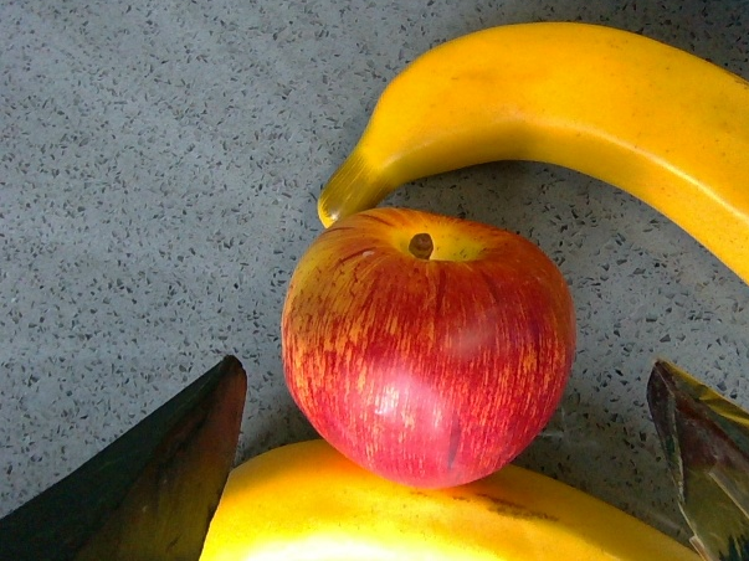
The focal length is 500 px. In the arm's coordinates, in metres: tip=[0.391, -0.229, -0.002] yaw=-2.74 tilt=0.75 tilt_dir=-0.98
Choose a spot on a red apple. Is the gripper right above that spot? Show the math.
Red apple: pixel (429, 361)
Going straight down, the gripper lands at: (440, 374)
Offset right in the picture: about -0.002 m
Offset up in the picture: about 0.002 m
Picture right, in the arm's axes = (cos(yaw), sin(yaw)) = (cos(-2.74), sin(-2.74)) = (-0.920, -0.391)
Picture up, in the arm's axes = (-sin(yaw), cos(yaw)) = (0.391, -0.920)
Move = offset right * picture right + offset up * picture up = -0.002 * (-0.920, -0.391) + 0.002 * (0.391, -0.920) = (0.003, -0.001) m
Target = tip + move = (0.391, -0.229) + (0.003, -0.001) = (0.394, -0.230) m
Length of the move = sqrt(0.003^2 + (-0.001)^2) = 0.003 m
Lined up (within 0.02 m)? 0.003 < 0.02, so yes
